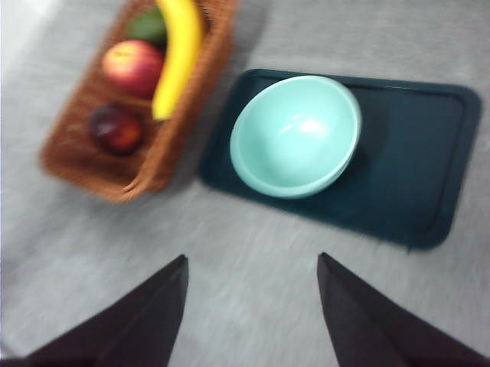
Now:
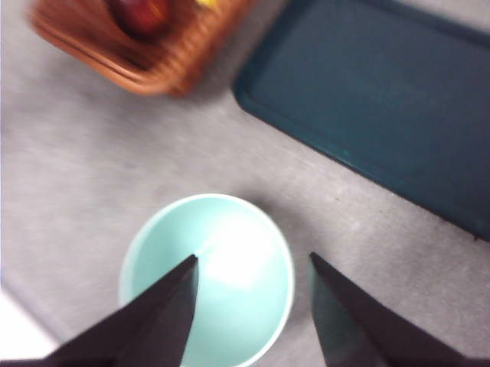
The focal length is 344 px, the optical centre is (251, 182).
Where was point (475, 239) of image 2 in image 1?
[408, 254]
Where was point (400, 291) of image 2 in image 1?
hidden
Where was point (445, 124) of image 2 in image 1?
[362, 163]
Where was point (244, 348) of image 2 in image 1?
out of view
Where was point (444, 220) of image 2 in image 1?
[379, 244]
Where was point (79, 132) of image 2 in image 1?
[88, 239]
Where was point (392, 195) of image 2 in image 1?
[333, 232]
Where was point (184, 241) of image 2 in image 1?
hidden
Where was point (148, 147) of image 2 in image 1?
[141, 238]
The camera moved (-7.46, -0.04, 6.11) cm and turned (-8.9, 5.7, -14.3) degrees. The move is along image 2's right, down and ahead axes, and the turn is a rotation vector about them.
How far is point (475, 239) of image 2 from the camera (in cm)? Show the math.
Match in image 1: (408, 254)
Lens distortion: small
With the camera's turn undone = (408, 254) rotated by (8.9, -5.7, 14.3) degrees = (351, 228)
Disparity in x = 351 - 475 = -124 px
Pixels from centre = 351 - 251 = 100 px
Depth = (focal length × move right - pixels from centre × move ahead) / disparity = (344 × (-7.46) - 100 × 6.11) / (-124) = (-2566.24 - 611) / (-124) = -3177.24 / (-124) = 25.6 cm
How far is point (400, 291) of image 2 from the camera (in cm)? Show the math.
Match in image 1: hidden, so can't triangulate
Depth ≈ 25.7 cm
